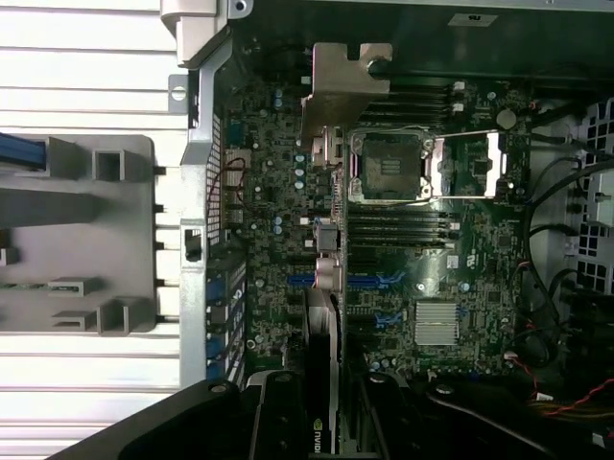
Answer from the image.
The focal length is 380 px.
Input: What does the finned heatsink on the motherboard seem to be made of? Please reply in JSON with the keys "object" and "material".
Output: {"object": "heatsink", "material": "metal"}
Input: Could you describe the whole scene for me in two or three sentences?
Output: An open computer case is seen from above, showing a green motherboard with an open processor socket, memory slots, a silver heatsink and cables along the right side. A dark gripper reaches in from the bottom, around a card marked NVIDIA. To the left, a grey fixture with raised blocks and slots sits on a pale slatted surface.
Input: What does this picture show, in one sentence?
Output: It shows a robot gripper with an NVIDIA card between its fingers over the motherboard of an open computer case.
Input: Need the farther of the surface at [73, 423] and the gpu seen at [324, 325] from the camera. Reply in plain English.
Output: Of the surface at [73, 423] and the gpu seen at [324, 325], the one sitting further away is the surface at [73, 423].
